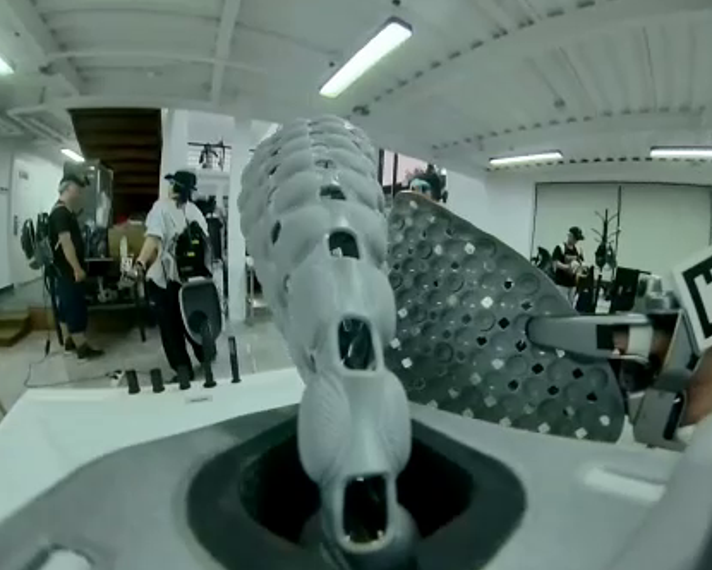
Input: In this image, is the point at (x=179, y=74) over 3ft away from the camera? (Y/N)
Output: Y
Input: If you measured straight from the point at (x=366, y=45) to the point at (x=156, y=84) with a ruler, what would you get? Give it in feet.
Output: 8.2ft
Input: In this image, is the point at (x=381, y=78) over 5ft away from the camera? (Y/N)
Output: Y
Input: the point at (x=366, y=45) vs the point at (x=227, y=72), which is further away
Output: the point at (x=227, y=72)
Input: I'm trying to tell which is farther from the camera, the point at (x=285, y=359) or the point at (x=549, y=148).
Output: the point at (x=549, y=148)
Input: Camera distance of the point at (x=156, y=84)? Give it in feet.
Output: 6.7ft
